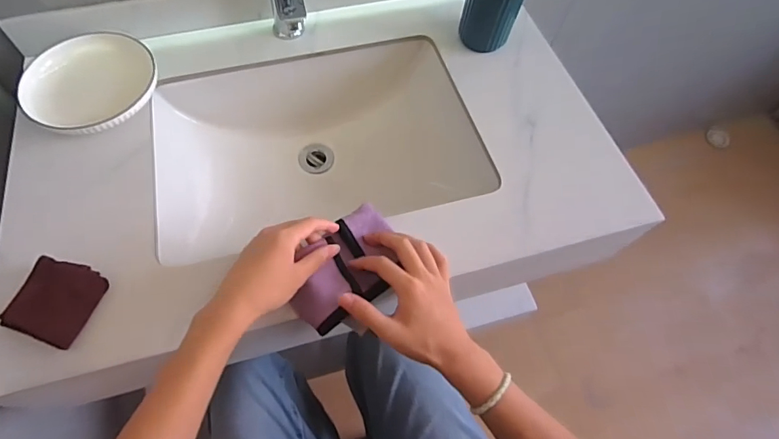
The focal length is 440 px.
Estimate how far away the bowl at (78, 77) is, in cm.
61.7
